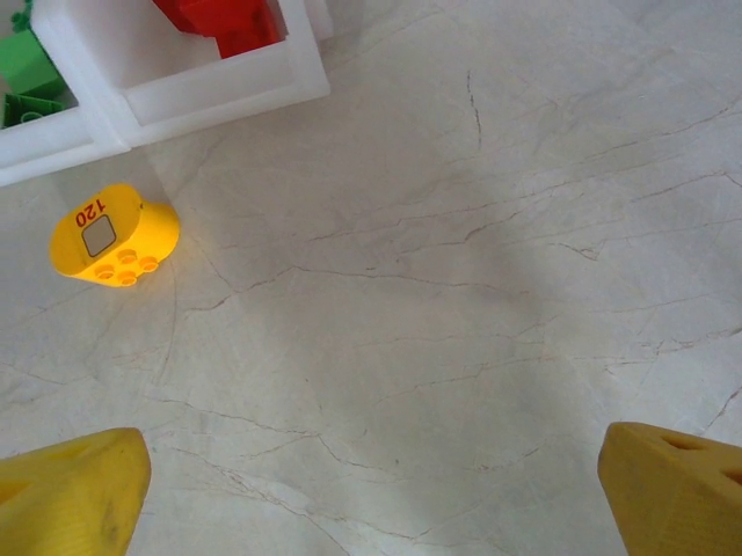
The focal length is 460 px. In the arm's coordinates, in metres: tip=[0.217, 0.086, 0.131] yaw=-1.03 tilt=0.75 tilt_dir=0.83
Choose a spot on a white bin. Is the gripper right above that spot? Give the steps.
White bin: pixel (147, 81)
Spot straight below the gripper: (440, 420)
Gap right in the picture: about -0.147 m
Gap up in the picture: about 0.179 m
Picture right, in the arm's axes = (cos(yaw), sin(yaw)) = (cos(-1.03), sin(-1.03)) = (0.515, -0.857)
Picture up, in the arm's axes = (-sin(yaw), cos(yaw)) = (0.857, 0.515)
Move = gap right * picture right + gap up * picture up = -0.147 * (0.515, -0.857) + 0.179 * (0.857, 0.515) = (0.078, 0.218) m
Goal = tip + move = (0.217, 0.086) + (0.078, 0.218) = (0.295, 0.304) m
Length of the move = sqrt(0.078^2 + 0.218^2) = 0.232 m
Lined up (within 0.02 m)? 0.232 >= 0.02, so no
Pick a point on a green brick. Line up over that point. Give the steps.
Green brick: pixel (29, 72)
Spot straight below the gripper: (440, 420)
Gap right in the picture: about -0.243 m
Gap up in the picture: about 0.210 m
Picture right, in the arm's axes = (cos(yaw), sin(yaw)) = (cos(-1.03), sin(-1.03)) = (0.515, -0.857)
Picture up, in the arm's axes = (-sin(yaw), cos(yaw)) = (0.857, 0.515)
Move = gap right * picture right + gap up * picture up = -0.243 * (0.515, -0.857) + 0.210 * (0.857, 0.515) = (0.055, 0.316) m
Goal = tip + move = (0.217, 0.086) + (0.055, 0.316) = (0.272, 0.402) m
Length of the move = sqrt(0.055^2 + 0.316^2) = 0.321 m
Lined up before moving (within 0.02 m)? 0.321 >= 0.02, so no
